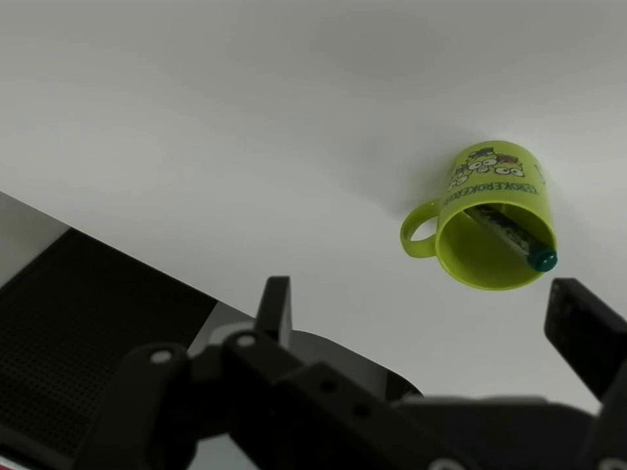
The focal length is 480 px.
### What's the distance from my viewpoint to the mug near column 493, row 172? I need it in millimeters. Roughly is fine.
Around 353 mm.

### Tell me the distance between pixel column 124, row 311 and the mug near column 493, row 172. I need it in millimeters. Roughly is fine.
Around 800 mm.

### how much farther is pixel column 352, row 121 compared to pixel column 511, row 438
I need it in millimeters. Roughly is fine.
Around 336 mm.

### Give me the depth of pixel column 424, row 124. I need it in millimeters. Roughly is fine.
Around 403 mm.

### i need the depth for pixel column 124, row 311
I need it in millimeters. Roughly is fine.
Around 946 mm.

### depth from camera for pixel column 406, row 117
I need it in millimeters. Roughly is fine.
Around 405 mm.

